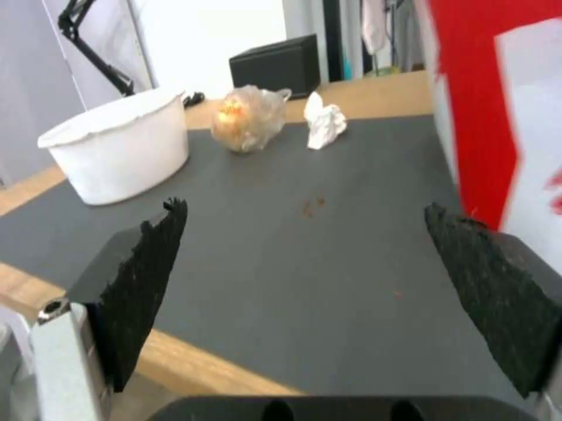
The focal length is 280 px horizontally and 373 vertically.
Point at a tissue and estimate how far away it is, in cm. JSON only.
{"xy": [326, 120], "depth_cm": 42.9}
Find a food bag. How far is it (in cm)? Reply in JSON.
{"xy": [492, 51], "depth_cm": 14.4}
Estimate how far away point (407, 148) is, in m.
0.383
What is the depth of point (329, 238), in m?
0.280
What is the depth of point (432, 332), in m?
0.188
